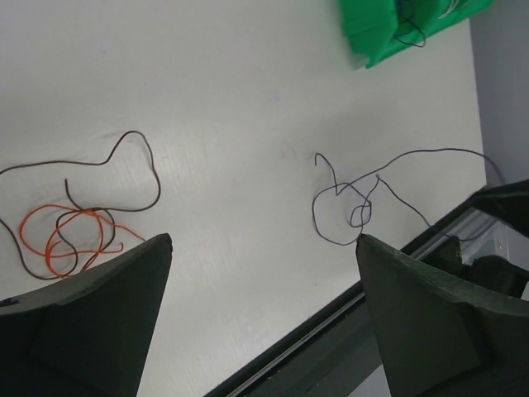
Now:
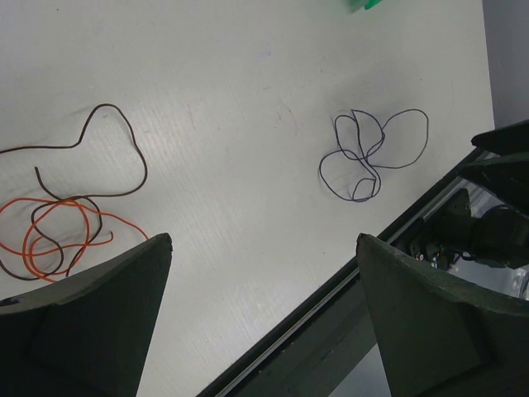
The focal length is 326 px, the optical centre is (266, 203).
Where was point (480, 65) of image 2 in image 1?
[471, 124]
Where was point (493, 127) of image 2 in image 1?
[483, 181]
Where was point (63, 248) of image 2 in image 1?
[78, 253]
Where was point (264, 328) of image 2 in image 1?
[252, 352]
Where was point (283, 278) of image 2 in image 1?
[274, 304]
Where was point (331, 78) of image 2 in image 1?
[331, 125]
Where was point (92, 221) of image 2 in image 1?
[107, 231]
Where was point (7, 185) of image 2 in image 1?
[40, 192]
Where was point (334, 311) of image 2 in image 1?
[322, 343]
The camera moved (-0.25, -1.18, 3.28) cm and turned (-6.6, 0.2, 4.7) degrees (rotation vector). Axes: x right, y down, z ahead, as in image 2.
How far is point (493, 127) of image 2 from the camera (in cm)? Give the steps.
In image 1: (483, 181)
Lens distortion: small
With the camera's turn undone = (483, 181) rotated by (6.6, -0.2, -4.7) degrees = (481, 125)
Parallax in x = 481 - 493 = -12 px
Pixels from centre = 481 - 266 = 215 px
Depth = (focal length * move right - pixels from centre * move ahead) / parallax = (326 * (-0.25) - 215 * 3.28) / (-12) = (-81.5 - 705.2) / (-12) = -786.7 / (-12) = 65.6 cm
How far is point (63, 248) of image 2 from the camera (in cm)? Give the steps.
In image 1: (78, 253)
Lens distortion: small
With the camera's turn undone = (78, 253) rotated by (6.6, -0.2, -4.7) degrees = (82, 230)
Parallax in x = 82 - 63 = 19 px
Pixels from centre = 82 - 266 = -184 px
Depth = (focal length * move right - pixels from centre * move ahead) / parallax = (326 * (-0.25) - (-184) * 3.28) / 19 = (-81.5 - (-603.52)) / 19 = 522.02 / 19 = 27.5 cm
